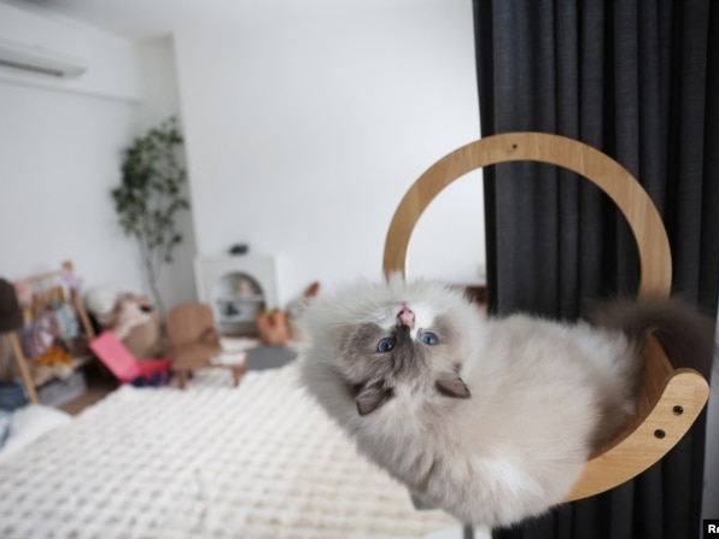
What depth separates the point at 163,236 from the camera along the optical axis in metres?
3.44

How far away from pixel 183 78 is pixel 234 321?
1.72 meters

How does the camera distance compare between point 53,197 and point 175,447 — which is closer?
point 175,447

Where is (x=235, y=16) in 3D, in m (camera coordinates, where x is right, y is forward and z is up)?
(-0.74, 2.66, 1.51)

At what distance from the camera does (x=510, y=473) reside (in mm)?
485

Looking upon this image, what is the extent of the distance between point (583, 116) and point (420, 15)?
2.12 meters

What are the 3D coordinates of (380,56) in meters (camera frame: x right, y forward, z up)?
(0.13, 2.69, 1.29)

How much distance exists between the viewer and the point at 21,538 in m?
1.44

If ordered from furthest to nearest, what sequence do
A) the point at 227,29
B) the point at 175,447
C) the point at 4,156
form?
the point at 227,29
the point at 4,156
the point at 175,447

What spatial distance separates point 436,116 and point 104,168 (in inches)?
89.2

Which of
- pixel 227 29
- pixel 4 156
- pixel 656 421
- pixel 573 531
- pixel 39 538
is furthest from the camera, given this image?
pixel 227 29

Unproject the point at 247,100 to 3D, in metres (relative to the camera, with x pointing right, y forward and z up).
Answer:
(-0.76, 3.04, 1.15)

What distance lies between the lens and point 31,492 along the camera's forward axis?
5.40ft

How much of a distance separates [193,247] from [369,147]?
1.63m

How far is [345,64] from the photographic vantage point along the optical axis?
9.12 feet

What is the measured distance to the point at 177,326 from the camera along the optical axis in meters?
2.61

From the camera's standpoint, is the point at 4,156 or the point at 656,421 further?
the point at 4,156

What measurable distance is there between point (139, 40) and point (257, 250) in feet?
5.58

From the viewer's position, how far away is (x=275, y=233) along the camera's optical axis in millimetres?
3175

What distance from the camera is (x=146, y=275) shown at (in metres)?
3.49

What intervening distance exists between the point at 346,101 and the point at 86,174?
5.79 feet

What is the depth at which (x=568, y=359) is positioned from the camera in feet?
1.90

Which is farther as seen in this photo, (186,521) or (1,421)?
(1,421)
